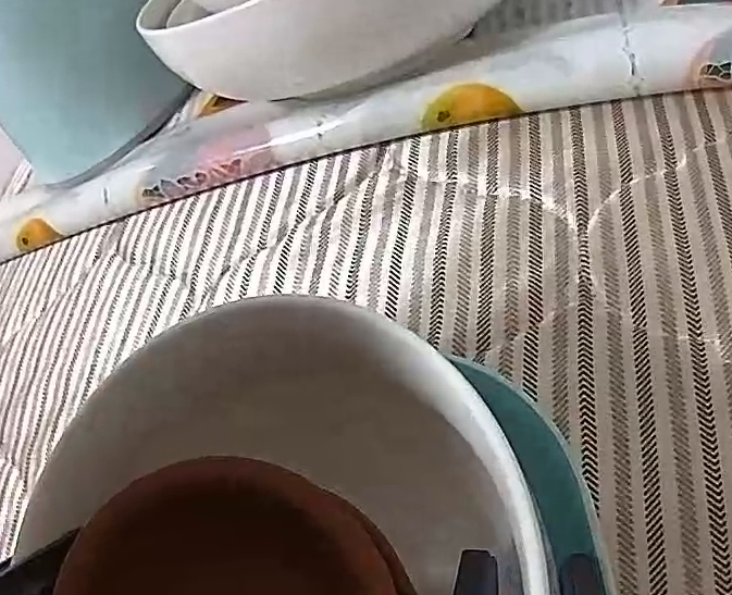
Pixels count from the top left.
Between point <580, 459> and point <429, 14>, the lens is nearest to point <580, 459>.
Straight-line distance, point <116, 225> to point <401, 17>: 7 inches.
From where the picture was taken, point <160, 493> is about 5 inches away.
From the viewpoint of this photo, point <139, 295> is 11 inches away.
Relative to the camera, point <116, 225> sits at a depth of 13 inches.
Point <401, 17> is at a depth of 9 inches.
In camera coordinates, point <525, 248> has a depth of 8 inches.
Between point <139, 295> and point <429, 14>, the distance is 7 inches.
